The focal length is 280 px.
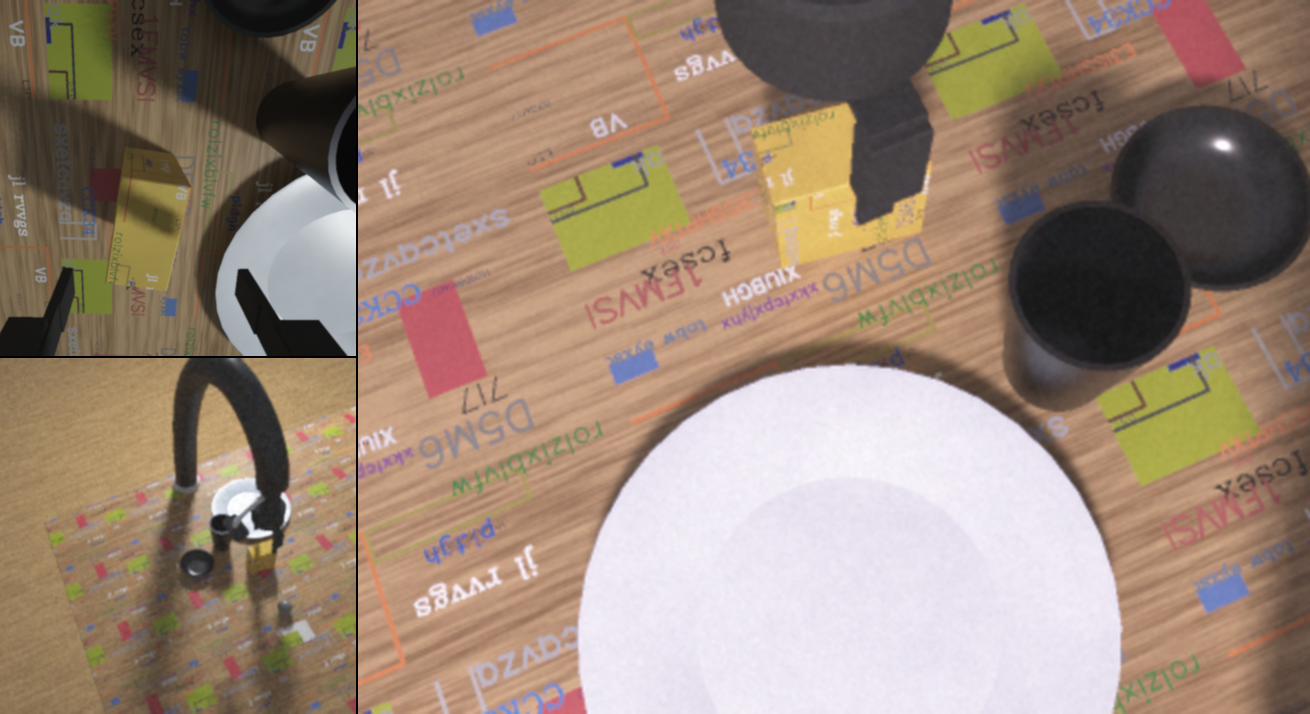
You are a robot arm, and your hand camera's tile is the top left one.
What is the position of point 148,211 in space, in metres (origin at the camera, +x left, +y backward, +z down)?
(0.017, -0.160, 0.019)

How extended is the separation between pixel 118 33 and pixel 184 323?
0.274 metres

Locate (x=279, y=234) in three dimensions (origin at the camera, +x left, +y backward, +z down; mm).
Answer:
(-84, -259, 48)

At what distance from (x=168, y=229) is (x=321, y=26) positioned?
0.180 meters

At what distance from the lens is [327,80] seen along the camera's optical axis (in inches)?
6.25

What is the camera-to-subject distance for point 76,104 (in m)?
0.207

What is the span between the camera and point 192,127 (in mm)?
227

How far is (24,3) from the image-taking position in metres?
0.180

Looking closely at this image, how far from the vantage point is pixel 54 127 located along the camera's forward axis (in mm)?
210

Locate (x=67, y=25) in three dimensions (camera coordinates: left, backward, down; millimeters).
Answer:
(79, -189, -109)

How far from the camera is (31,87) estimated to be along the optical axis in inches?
7.78

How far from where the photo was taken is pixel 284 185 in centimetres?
25.4

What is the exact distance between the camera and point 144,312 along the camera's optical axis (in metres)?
0.280

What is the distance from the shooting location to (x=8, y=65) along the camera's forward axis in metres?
0.190

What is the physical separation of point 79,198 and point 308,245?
0.207 metres
